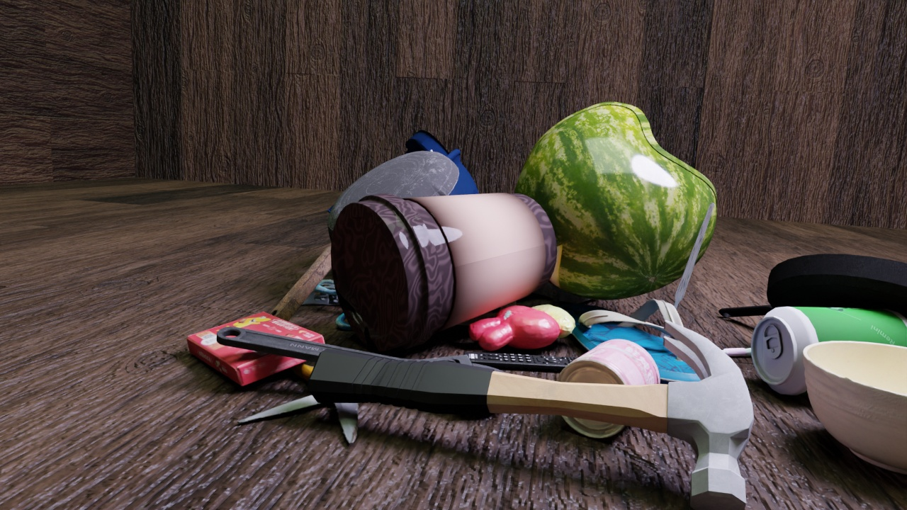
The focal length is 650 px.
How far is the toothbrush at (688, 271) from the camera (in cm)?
77.5
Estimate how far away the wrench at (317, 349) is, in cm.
58.3
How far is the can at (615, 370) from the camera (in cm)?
55.2
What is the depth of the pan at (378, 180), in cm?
85.1
